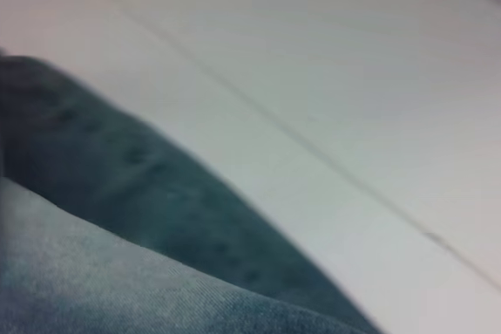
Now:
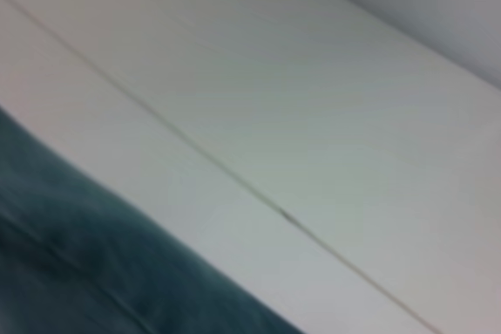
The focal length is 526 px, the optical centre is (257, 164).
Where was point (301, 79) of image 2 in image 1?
[451, 84]
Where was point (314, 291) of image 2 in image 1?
[457, 291]
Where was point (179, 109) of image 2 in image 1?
[331, 125]
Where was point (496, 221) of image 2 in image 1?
out of view
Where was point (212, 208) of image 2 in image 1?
[361, 215]
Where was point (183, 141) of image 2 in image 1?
[335, 154]
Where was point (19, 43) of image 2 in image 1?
[201, 78]
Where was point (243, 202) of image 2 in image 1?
[390, 209]
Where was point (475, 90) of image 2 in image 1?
out of view
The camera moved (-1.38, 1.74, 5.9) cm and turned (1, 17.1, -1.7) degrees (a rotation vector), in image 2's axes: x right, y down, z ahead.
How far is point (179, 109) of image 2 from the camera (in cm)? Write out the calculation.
In image 1: (331, 125)
Lens distortion: small
Without the rotation = (331, 125) rotated by (-1, -17.1, 1.7) degrees = (174, 134)
Disparity in y = 134 − 109 = 25 px
Pixels from centre = 134 − 164 = -30 px
Depth = (focal length × move down − pixels from centre × move ahead) / disparity = (526 × 1.74 − (-30) × 5.9) / 25 = (915.24 − (-177)) / 25 = 1092.24 / 25 = 43.7 cm
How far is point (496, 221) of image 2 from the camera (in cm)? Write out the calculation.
In image 1: out of view, so can't triangulate
Depth ≈ 45.1 cm
